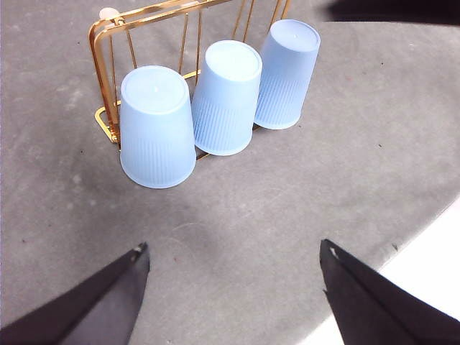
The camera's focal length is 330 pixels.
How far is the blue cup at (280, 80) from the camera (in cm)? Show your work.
True span ≈ 12.4 cm
Opposite edges: (268, 128), (297, 21)
Span in pixels = √((297 - 268)² + (128 - 21)²) = 111 px
Depth = focal length × true span / span in pixels = 330 × 12.4 / 111 = 36.9 cm
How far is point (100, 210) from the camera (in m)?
0.373
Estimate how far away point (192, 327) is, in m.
0.337
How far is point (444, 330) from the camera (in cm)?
6.8
